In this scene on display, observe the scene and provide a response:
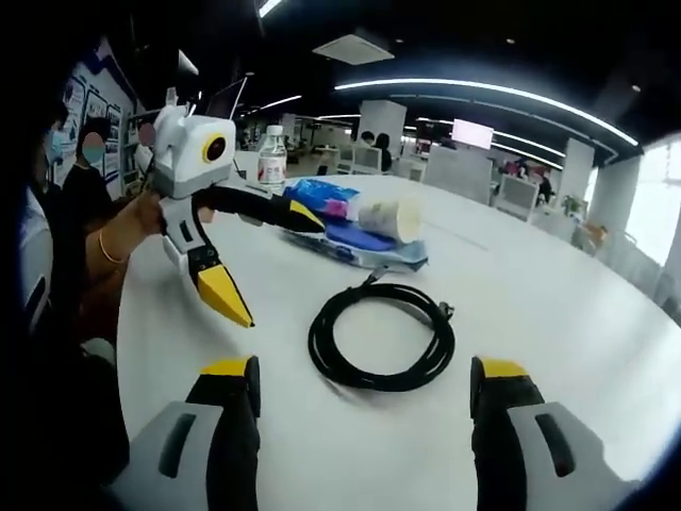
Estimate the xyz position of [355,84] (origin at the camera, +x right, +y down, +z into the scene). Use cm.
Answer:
(-8.9, -415.6, 414.9)

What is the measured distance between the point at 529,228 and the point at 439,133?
11.338 feet

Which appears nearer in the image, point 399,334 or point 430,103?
point 399,334

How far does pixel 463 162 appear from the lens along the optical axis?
131.9cm

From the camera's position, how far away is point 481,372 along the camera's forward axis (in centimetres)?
8.2

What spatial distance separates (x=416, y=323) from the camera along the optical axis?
21.2cm

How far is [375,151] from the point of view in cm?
302.4

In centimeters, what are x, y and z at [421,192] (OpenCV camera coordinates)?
(25.6, -28.2, 87.8)

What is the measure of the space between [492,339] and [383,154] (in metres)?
3.40

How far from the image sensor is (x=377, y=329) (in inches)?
7.85

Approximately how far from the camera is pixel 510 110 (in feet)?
11.41

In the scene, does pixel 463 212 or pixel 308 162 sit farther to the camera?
pixel 308 162

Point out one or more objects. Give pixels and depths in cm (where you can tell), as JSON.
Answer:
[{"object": "white table", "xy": [565, 308]}, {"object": "black cable coil", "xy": [319, 346]}, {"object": "paper cup", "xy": [391, 217], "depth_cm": 31.7}, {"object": "clear water bottle", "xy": [275, 158]}]

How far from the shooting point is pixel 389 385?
132 millimetres

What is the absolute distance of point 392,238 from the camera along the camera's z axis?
13.16 inches

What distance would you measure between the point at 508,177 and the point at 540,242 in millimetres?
1975

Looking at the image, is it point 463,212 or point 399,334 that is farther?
point 463,212

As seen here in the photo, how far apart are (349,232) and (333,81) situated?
225.77 inches
